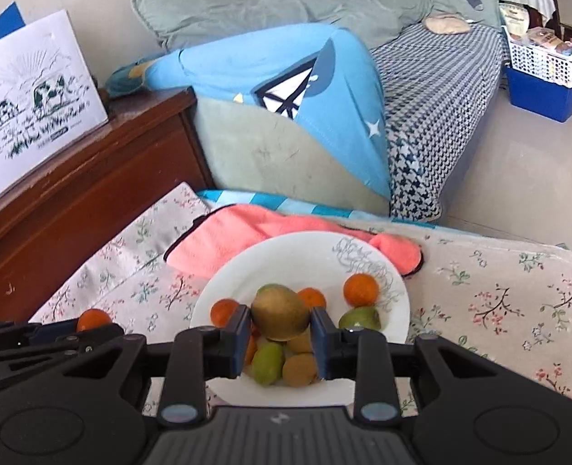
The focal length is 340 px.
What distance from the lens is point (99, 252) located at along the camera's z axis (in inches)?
16.68

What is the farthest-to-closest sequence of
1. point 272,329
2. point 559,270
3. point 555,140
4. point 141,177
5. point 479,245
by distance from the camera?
point 555,140 → point 141,177 → point 479,245 → point 559,270 → point 272,329

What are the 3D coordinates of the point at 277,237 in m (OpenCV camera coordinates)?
(-0.009, 0.005, 0.376)

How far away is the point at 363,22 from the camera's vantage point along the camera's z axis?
3.322 feet

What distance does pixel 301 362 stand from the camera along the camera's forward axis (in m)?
0.25

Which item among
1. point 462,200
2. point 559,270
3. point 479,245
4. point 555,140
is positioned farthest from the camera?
point 555,140

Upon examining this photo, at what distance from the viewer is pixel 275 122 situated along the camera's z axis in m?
0.43

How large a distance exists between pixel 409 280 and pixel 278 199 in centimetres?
24.7

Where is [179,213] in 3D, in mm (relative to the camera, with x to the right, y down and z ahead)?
(-162, -29, 501)

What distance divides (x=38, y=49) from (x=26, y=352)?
0.44 meters

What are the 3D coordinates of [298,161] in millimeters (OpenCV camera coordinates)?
(16, -96, 453)

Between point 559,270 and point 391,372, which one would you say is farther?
point 559,270

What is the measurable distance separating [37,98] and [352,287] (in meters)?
0.47

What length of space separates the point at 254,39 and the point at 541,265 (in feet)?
1.40

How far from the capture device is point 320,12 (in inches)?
37.35

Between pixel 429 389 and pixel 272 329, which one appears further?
pixel 272 329

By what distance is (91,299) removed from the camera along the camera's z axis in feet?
1.31

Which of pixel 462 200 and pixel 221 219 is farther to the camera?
pixel 462 200

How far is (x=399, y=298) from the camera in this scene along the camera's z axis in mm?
284

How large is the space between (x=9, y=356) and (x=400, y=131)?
486mm

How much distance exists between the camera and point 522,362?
0.714 feet

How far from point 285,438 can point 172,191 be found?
507 millimetres

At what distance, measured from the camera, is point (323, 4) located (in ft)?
3.15
